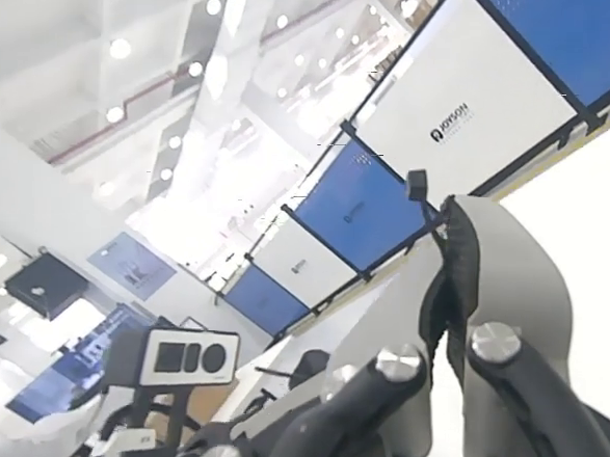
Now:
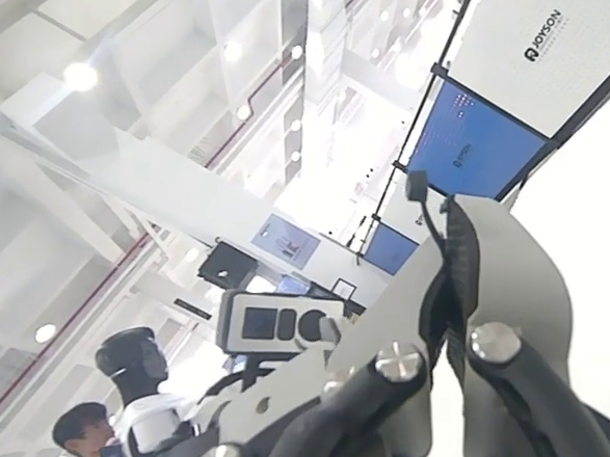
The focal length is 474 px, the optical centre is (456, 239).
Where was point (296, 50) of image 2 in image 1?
[195, 67]
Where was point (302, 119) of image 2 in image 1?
[184, 138]
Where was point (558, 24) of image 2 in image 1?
[464, 116]
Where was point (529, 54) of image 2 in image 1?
[434, 134]
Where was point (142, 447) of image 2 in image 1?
out of view
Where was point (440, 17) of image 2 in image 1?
[354, 76]
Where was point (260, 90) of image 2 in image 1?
[141, 97]
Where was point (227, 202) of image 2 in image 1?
[66, 208]
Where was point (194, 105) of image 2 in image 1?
[55, 93]
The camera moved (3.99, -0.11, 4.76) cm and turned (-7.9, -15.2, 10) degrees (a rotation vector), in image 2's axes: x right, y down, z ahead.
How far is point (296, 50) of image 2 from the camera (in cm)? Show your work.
In image 1: (195, 67)
Lens distortion: small
Corrected for the turn = (195, 67) rotated by (7.9, 15.2, -10) degrees = (303, 49)
Disparity in x = 303 - 296 = 7 px, too small to triangulate
Depth: about 712.1 cm
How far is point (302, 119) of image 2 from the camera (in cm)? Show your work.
In image 1: (184, 138)
Lens distortion: small
Corrected for the turn = (184, 138) rotated by (7.9, 15.2, -10) degrees = (309, 118)
Disparity in x = 309 - 302 = 7 px, too small to triangulate
Depth: about 716.7 cm
